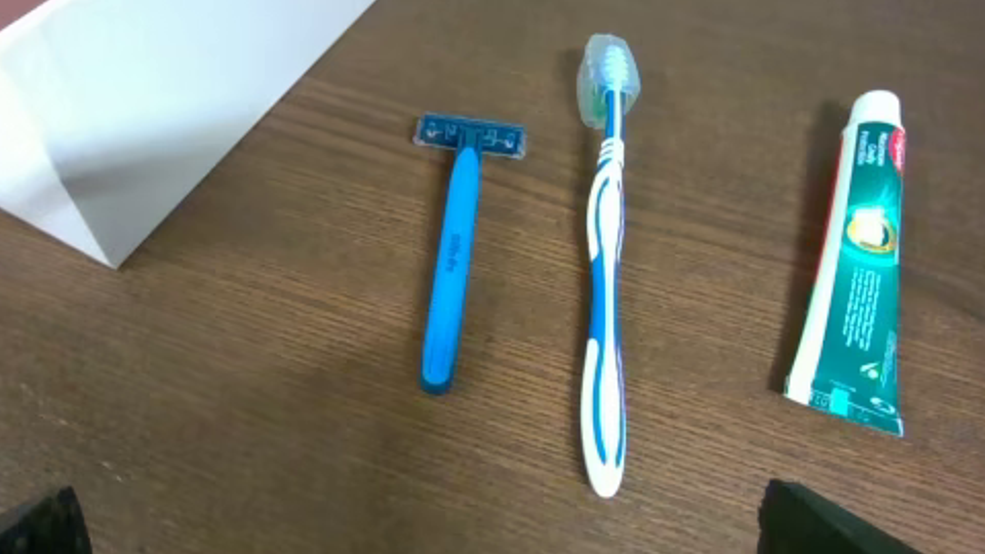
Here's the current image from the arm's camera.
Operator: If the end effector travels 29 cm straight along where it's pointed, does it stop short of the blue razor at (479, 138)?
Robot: No
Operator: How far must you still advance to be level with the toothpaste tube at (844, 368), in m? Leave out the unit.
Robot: 0.108
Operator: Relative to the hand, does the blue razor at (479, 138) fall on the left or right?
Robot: right
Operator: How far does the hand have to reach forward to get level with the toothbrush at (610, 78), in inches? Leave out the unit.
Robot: 7.9
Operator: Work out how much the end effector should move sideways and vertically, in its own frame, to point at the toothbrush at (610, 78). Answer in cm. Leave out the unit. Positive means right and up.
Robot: (7.9, 3.5)
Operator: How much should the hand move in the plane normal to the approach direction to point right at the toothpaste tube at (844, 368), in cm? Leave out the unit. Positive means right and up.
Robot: (13.8, -4.1)
